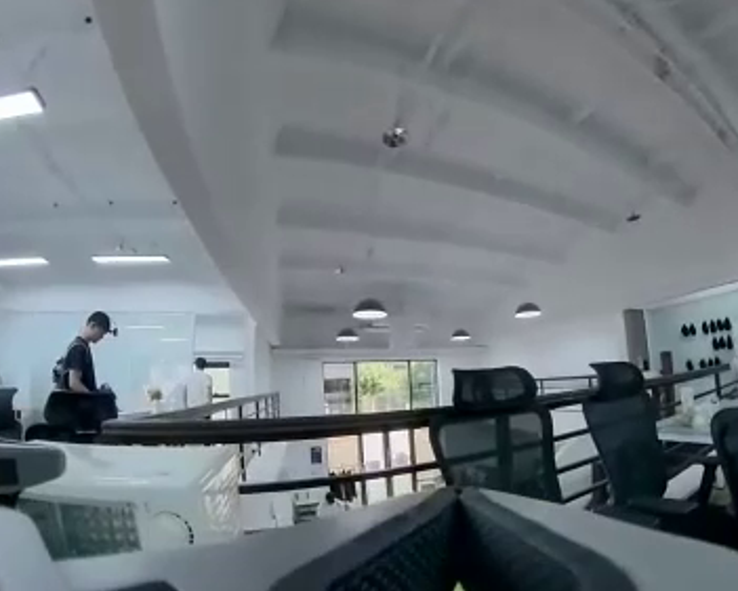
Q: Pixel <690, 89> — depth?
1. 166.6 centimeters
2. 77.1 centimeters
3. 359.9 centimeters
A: 1
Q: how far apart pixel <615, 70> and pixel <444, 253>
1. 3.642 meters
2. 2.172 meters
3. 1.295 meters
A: 1
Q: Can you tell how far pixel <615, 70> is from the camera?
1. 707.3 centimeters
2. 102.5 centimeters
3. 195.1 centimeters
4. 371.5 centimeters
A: 3
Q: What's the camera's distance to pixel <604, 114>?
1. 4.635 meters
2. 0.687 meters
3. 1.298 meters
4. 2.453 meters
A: 4
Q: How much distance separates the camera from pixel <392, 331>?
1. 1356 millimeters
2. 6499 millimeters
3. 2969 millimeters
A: 2
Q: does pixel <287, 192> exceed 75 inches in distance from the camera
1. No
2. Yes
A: 2
